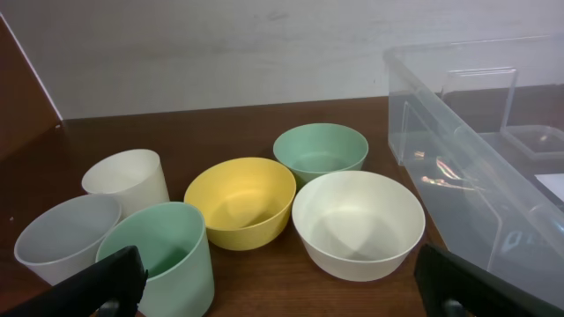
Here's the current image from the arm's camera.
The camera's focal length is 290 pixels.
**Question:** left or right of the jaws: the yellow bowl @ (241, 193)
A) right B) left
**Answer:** B) left

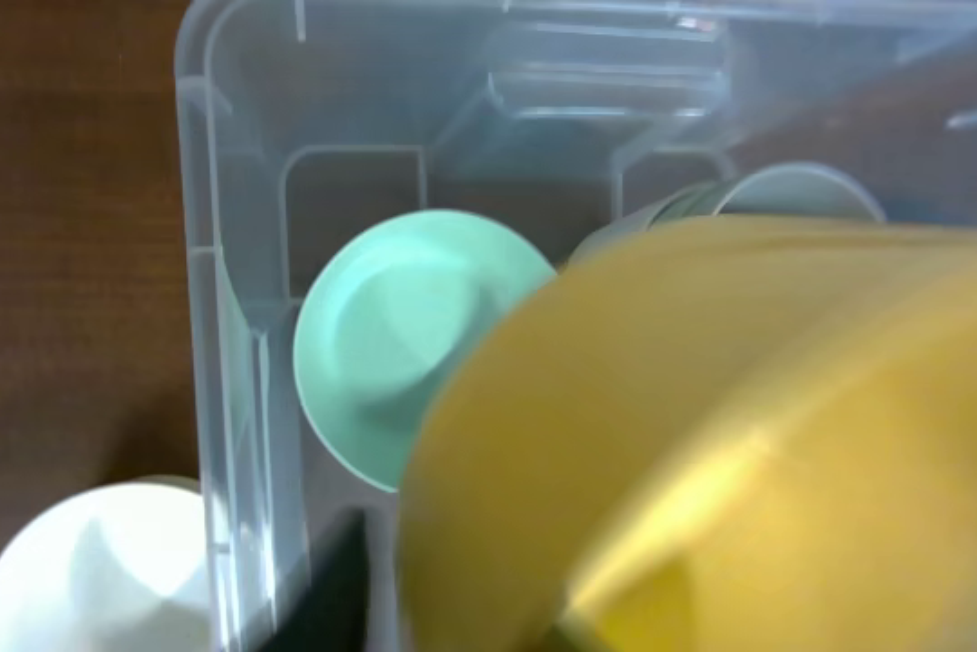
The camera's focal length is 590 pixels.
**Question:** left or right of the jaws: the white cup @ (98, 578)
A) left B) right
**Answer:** A) left

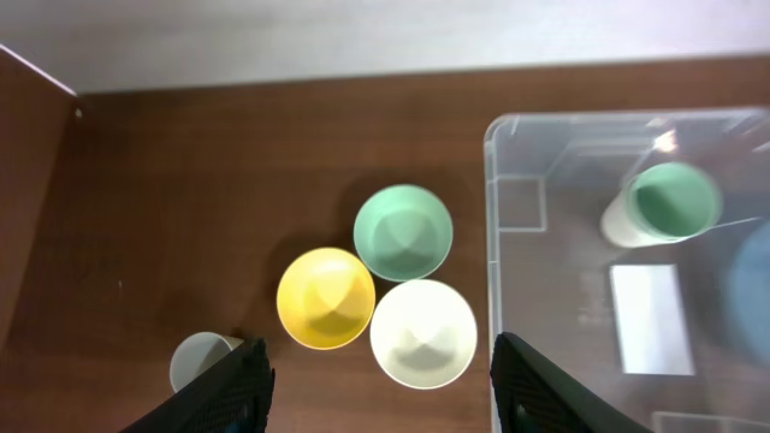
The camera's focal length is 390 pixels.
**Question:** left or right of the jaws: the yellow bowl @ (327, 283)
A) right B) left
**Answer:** B) left

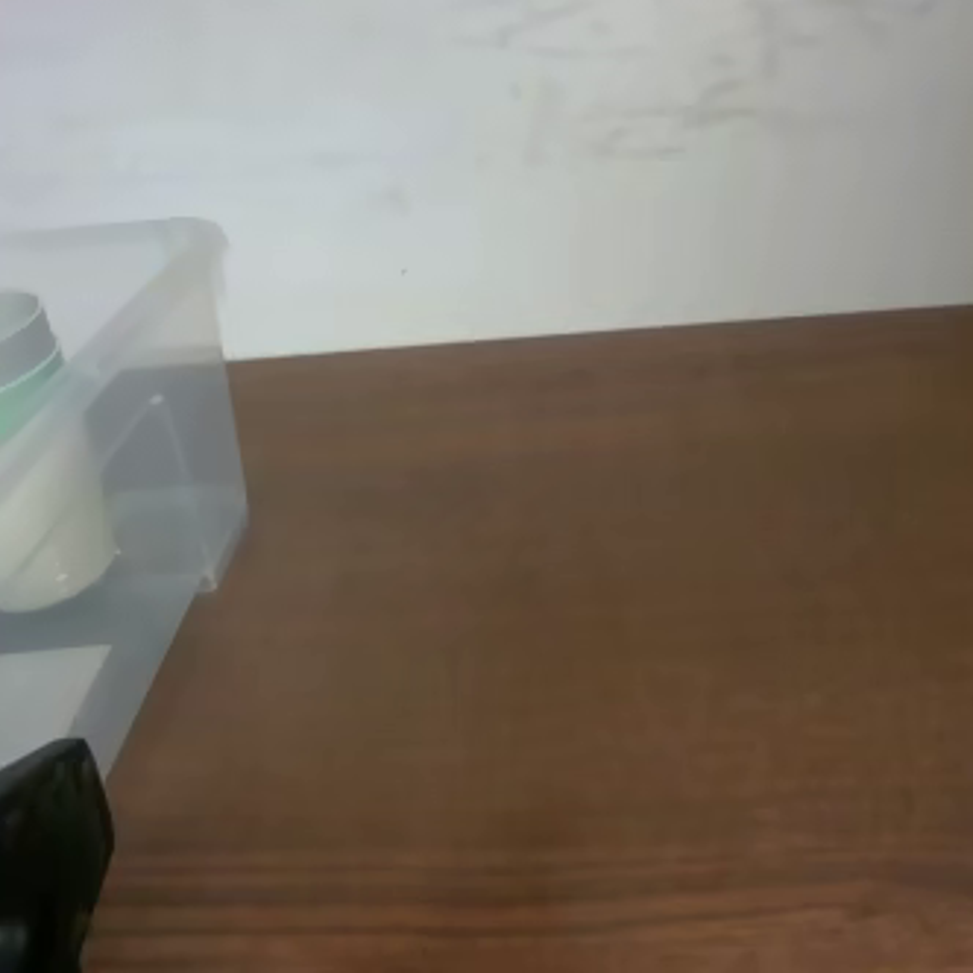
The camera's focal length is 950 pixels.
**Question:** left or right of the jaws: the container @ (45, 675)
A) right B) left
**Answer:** B) left

